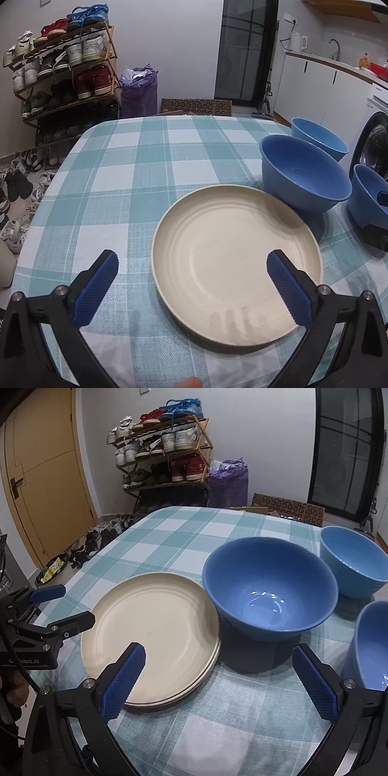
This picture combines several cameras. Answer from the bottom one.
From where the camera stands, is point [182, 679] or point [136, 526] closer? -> point [182, 679]
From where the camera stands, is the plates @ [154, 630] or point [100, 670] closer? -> point [100, 670]
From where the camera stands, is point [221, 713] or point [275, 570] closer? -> point [221, 713]
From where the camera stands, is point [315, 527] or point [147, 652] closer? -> point [147, 652]
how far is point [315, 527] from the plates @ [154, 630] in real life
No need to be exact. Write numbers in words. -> five hundred twenty-six millimetres
